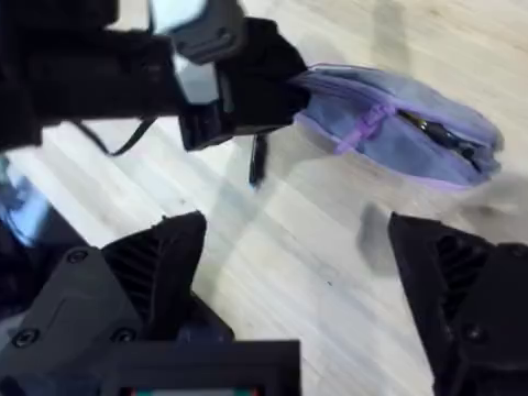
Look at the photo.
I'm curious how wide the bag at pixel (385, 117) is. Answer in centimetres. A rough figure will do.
~8cm.
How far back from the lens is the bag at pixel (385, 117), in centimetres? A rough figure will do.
~34cm.
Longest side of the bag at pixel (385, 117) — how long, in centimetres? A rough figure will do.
~17cm.
